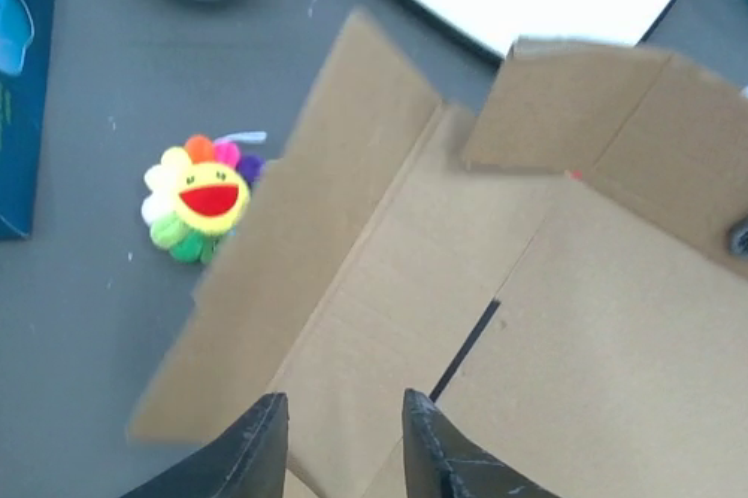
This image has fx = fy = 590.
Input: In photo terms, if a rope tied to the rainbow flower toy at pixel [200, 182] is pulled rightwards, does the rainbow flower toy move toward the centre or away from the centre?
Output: Toward the centre
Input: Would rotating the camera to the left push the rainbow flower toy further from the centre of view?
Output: No
